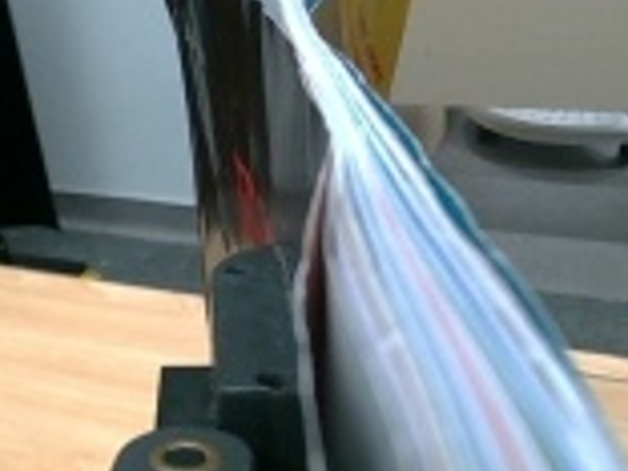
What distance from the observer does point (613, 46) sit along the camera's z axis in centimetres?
148.3

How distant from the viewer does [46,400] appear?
0.533 meters

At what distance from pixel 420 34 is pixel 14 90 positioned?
804mm

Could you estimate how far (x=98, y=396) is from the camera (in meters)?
0.531

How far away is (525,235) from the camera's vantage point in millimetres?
1872

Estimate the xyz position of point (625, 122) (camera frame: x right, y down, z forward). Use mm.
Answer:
(694, -253, 2058)

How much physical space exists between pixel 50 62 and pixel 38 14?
10.6cm

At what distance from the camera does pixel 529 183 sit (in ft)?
6.780

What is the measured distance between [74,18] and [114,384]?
4.528ft

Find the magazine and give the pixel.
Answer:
(400, 279)

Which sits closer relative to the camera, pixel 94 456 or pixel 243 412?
pixel 243 412

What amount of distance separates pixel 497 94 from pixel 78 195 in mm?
977

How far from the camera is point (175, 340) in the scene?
0.579 meters

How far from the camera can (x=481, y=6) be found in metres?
1.515

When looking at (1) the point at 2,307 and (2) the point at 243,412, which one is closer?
(2) the point at 243,412

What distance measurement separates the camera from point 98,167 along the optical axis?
1.943 m

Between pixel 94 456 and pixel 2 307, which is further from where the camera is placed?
pixel 2 307

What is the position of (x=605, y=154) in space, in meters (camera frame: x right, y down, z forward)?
(0.678, -0.188, 2.143)
